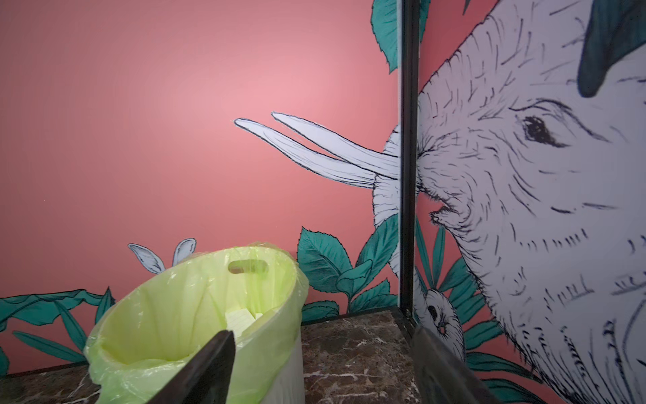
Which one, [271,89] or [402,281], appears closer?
[271,89]

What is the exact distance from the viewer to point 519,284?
335mm

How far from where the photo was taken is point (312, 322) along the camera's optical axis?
2.220ft

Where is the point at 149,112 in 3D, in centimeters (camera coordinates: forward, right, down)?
(53.0, -40.1, -20.8)

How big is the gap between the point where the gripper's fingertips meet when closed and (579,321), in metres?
0.353

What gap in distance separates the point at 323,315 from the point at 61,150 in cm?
77.2

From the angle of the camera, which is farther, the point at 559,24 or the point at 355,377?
the point at 355,377

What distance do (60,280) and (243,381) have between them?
683 mm

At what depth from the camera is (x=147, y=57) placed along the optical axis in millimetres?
506

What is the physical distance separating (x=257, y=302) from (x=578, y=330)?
49.2cm

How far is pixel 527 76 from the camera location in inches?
11.44

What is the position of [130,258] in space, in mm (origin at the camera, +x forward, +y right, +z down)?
(600, -503, 126)

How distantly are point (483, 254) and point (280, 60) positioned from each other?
1.888ft

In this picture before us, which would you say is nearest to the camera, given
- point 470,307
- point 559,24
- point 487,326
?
point 559,24

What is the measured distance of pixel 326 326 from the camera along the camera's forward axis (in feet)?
2.145

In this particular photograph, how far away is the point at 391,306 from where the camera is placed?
72.1 cm

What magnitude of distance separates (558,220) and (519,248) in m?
0.069

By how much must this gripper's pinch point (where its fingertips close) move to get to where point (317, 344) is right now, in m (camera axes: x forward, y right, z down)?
(0.503, -0.008, 0.286)

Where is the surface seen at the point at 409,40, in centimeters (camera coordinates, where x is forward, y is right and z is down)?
(53.0, 21.1, -36.5)

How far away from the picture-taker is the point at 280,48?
0.535 meters

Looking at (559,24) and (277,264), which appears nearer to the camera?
(559,24)

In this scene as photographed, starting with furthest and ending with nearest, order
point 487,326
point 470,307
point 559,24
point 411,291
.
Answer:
point 411,291, point 470,307, point 487,326, point 559,24

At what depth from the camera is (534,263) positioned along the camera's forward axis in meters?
0.308

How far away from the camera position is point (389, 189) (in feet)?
2.096

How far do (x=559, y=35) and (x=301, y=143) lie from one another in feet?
1.521

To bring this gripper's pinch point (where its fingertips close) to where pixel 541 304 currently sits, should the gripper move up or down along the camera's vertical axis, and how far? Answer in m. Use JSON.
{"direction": "down", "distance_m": 0.071}

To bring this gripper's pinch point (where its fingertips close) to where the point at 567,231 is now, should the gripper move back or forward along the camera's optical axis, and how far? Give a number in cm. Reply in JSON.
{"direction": "forward", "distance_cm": 16.9}
